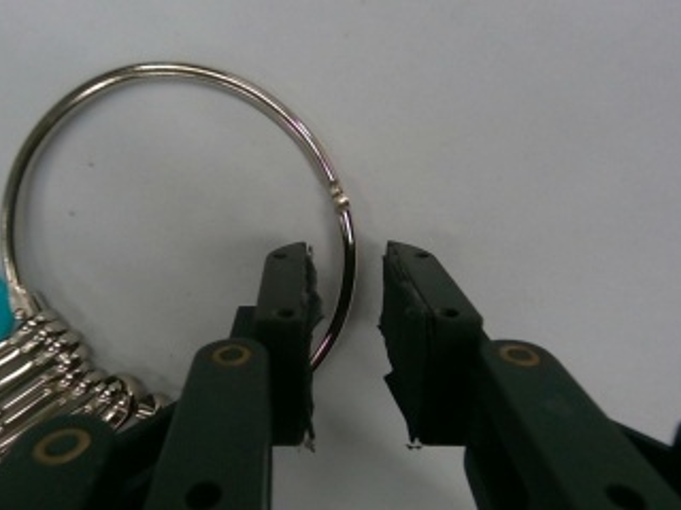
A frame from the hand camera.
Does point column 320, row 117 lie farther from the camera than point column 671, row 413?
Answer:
no
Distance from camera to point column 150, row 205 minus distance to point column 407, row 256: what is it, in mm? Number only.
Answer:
24
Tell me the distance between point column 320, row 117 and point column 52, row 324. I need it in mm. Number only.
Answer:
87
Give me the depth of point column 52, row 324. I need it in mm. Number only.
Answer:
114
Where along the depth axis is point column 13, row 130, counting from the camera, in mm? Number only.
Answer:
110
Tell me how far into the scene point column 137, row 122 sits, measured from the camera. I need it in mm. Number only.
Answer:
112
